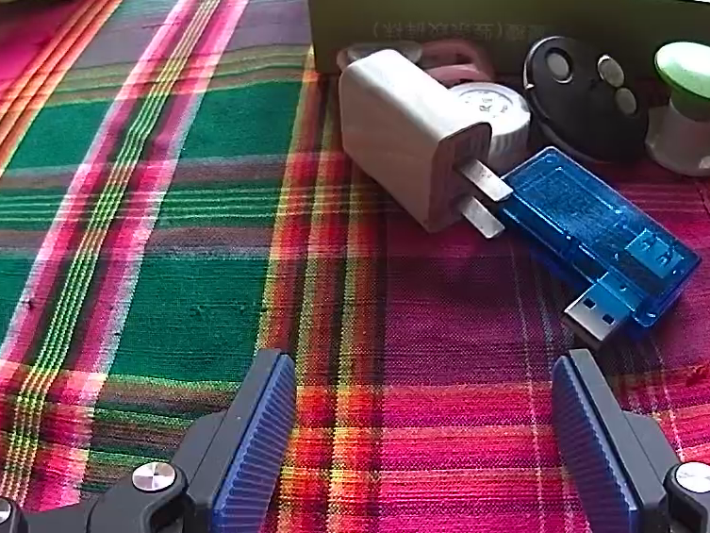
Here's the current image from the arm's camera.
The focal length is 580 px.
What is the longest measurement of the white charger plug in mm? Tell me briefly. Answer: around 49 mm
